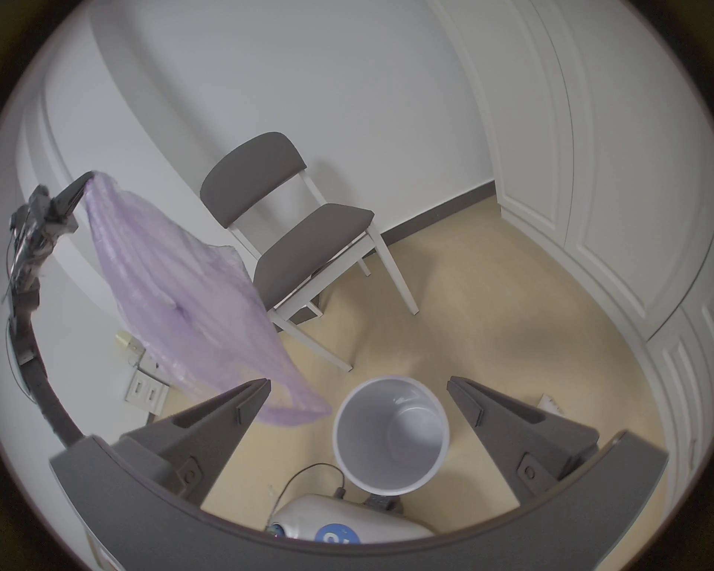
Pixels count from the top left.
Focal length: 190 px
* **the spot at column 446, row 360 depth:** 541 millimetres
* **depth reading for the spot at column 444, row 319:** 630 millimetres
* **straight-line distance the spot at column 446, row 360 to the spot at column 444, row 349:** 36 millimetres
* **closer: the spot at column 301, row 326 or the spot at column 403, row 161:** The spot at column 403, row 161
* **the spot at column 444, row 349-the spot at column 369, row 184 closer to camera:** The spot at column 444, row 349
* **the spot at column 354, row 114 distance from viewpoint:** 634 millimetres
